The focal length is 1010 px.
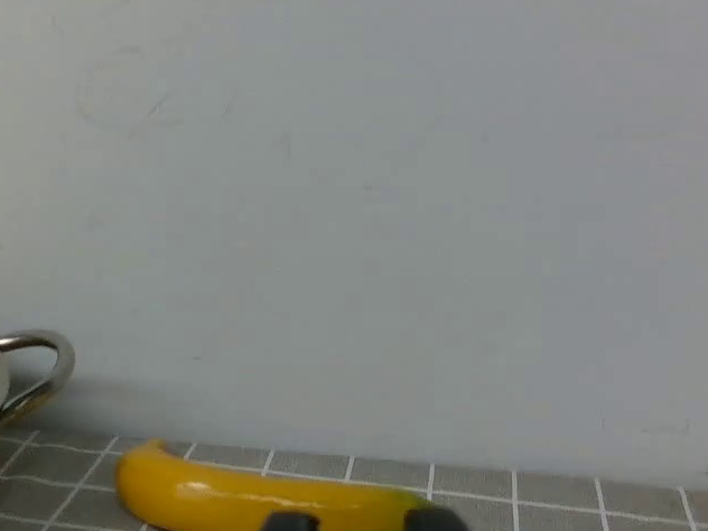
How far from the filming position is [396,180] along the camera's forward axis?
1.862 ft

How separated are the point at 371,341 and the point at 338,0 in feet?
0.632

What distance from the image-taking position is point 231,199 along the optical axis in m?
0.579

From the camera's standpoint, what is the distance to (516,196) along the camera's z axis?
1.851ft

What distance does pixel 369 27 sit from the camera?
21.45 inches

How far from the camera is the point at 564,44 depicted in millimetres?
538

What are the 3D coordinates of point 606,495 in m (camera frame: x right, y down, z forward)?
(0.145, 0.132, 0.581)

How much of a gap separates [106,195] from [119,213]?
0.012 meters

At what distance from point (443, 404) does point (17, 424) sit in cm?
26.7

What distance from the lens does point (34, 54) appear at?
56.3 cm

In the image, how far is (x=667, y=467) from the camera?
23.99 inches

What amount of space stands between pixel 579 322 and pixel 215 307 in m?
0.212

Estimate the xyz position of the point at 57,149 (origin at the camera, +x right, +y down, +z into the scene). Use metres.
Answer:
(-0.168, -0.066, 0.578)

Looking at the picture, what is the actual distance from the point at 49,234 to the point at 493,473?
0.973ft

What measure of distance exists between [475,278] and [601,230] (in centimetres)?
7.3

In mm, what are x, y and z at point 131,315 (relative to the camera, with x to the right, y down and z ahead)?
(-133, 30, 604)

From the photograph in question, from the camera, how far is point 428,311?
0.590 m

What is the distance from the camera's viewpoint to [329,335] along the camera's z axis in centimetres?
59.9
